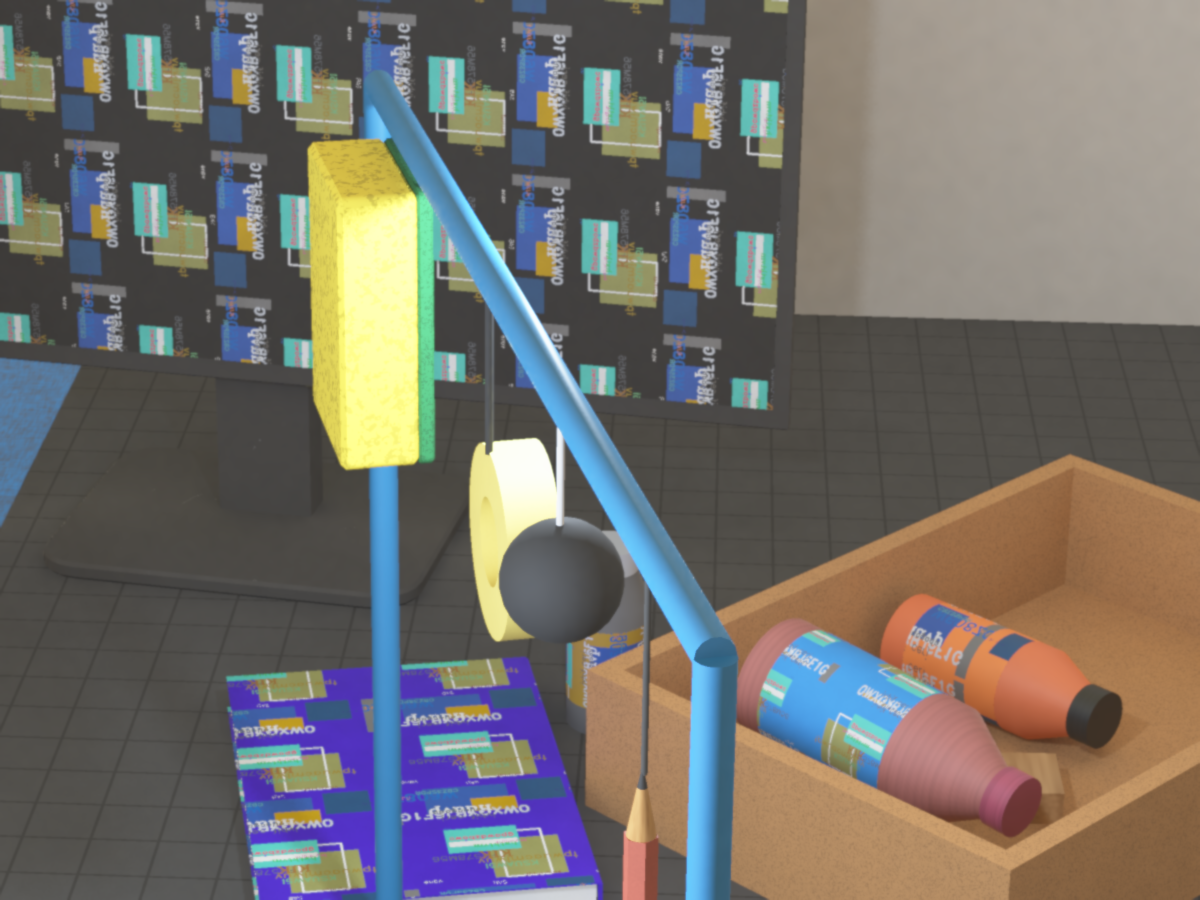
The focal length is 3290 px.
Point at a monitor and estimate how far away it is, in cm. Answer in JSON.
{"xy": [209, 255], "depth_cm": 183.9}
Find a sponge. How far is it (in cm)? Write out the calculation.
Pixel: (371, 303)
Edges: (369, 139), (376, 466)
Size in the image = √((376 − 369)² + (466 − 139)²) = 327 px
True size ≈ 12.5 cm
Distance from the camera = focal length × true size ÷ size in the image = 3290 × 12.5 ÷ 327 = 125.8 cm
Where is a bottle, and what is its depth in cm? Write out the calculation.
Pixel: (881, 728)
Edges: (868, 784), (918, 679)
Size in the image = √((918 − 868)² + (784 − 679)²) = 116 px
True size ≈ 5.5 cm
Distance from the camera = focal length × true size ÷ size in the image = 3290 × 5.5 ÷ 116 = 156.0 cm
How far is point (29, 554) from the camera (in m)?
1.87
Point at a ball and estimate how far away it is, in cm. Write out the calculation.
Pixel: (561, 580)
Edges: (517, 535), (606, 624)
Size in the image = √((606 − 517)² + (624 − 535)²) = 126 px
True size ≈ 3.9 cm
Distance from the camera = focal length × true size ÷ size in the image = 3290 × 3.9 ÷ 126 = 101.8 cm
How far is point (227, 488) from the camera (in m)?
1.91
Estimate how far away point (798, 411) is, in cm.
208.3
